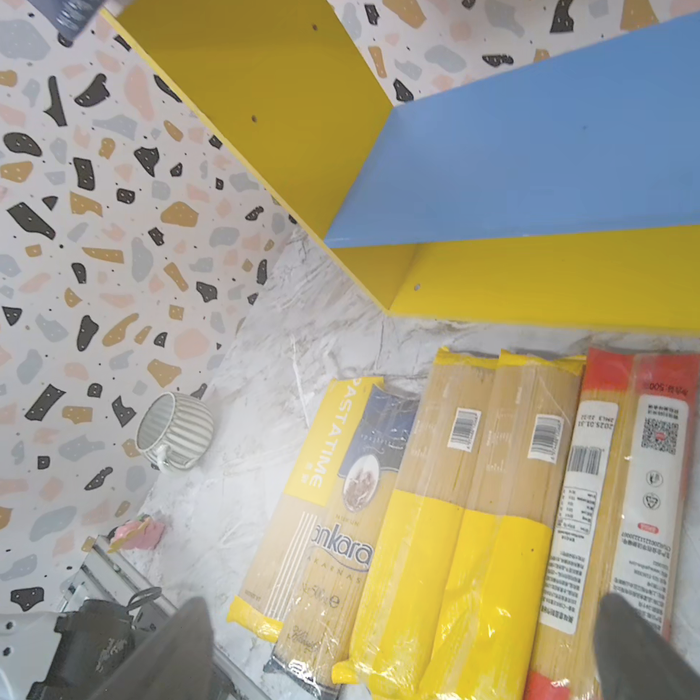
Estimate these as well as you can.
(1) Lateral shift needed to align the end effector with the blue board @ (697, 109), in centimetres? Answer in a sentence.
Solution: Centering the tool tip on the blue board @ (697, 109) calls for a sideways translation of 21.0 centimetres to the right.
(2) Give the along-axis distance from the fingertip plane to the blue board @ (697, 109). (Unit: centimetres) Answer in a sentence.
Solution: Projected onto the approach axis, the distance from the fingertips to the blue board @ (697, 109) comes to 30.9 centimetres.
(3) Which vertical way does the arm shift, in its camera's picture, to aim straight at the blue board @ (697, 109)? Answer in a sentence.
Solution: In image space, the end effector points at the blue board @ (697, 109) after moving up.
